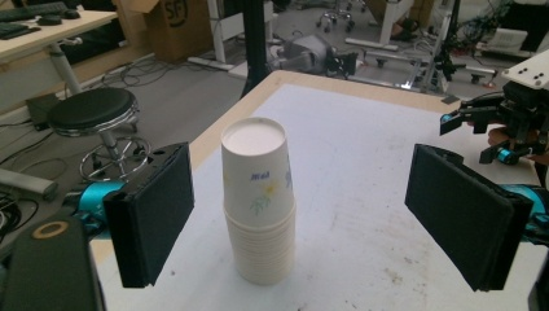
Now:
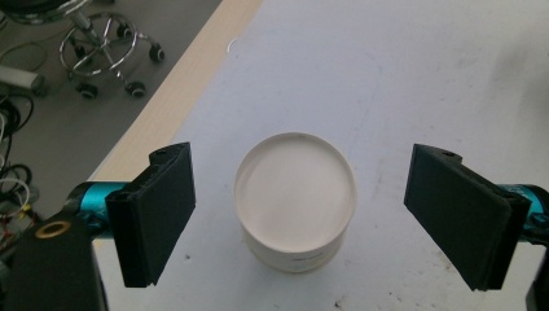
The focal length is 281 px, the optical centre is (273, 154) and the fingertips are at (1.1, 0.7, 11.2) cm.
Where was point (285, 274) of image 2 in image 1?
[255, 285]
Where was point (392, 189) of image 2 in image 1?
[346, 224]
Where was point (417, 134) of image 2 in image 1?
[363, 188]
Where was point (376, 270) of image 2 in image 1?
[333, 283]
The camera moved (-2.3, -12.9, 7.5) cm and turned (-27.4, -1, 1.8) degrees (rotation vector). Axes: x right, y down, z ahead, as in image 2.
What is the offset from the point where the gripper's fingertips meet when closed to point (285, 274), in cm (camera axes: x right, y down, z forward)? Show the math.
In image 1: (255, 285)
Lens distortion: small
Corrected for the turn = (255, 285) rotated by (27.4, 1, -1.8) degrees = (263, 143)
Shift in y = 143 - 274 = -131 px
Pixels from centre = 143 - 154 = -11 px
Depth = (focal length * move down - pixels from centre * move ahead) / shift = (281 * (-12.9) - (-11) * 7.5) / (-131) = (-3624.9 - (-82.5)) / (-131) = -3542.4 / (-131) = 27.0 cm
Right of the camera = (x - centre x) * depth / focal length = (285 - 273) * 27.0 / 281 = 1.2 cm
Down from the camera = (y - centre y) * depth / focal length = (274 - 154) * 27.0 / 281 = 11.5 cm
From the fingertips = (right, down, depth) - fingertips = (1.2, 11.5, 27.0) - (1.1, 0.7, 11.2) = (0.1, 10.8, 15.8) cm
Between the fingers? no
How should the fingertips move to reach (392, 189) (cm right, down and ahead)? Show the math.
In image 1: (346, 224)
Lens distortion: small
Corrected for the turn = (346, 224) rotated by (27.4, 1, -1.8) degrees = (351, 85)
Shift in y = 85 - 189 = -104 px
Pixels from centre = 85 - 154 = -69 px
Depth = (focal length * move down - pixels from centre * move ahead) / shift = (281 * (-12.9) - (-69) * 7.5) / (-104) = (-3624.9 - (-517.5)) / (-104) = -3107.4 / (-104) = 29.9 cm
Right of the camera = (x - centre x) * depth / focal length = (392 - 273) * 29.9 / 281 = 12.7 cm
Down from the camera = (y - centre y) * depth / focal length = (189 - 154) * 29.9 / 281 = 3.7 cm
From the fingertips = (right, down, depth) - fingertips = (12.7, 3.7, 29.9) - (1.1, 0.7, 11.2) = (11.6, 3.0, 18.7) cm
Between the fingers? no
